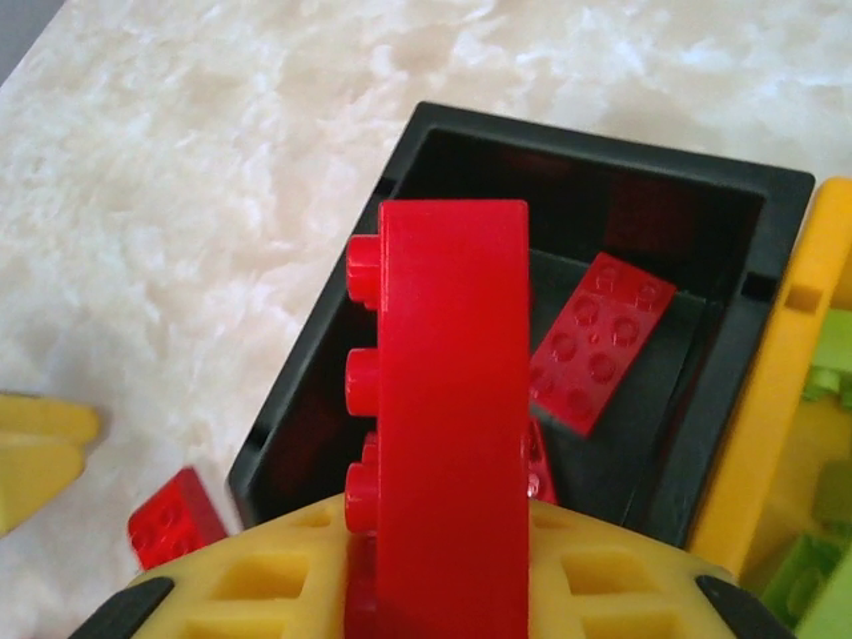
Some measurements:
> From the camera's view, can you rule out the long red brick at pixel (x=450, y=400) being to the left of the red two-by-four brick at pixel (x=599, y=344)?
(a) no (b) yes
a
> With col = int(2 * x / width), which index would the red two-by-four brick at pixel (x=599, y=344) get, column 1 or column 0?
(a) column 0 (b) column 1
b
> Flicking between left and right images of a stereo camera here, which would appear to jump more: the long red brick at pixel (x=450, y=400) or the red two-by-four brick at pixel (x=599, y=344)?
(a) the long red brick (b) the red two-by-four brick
a
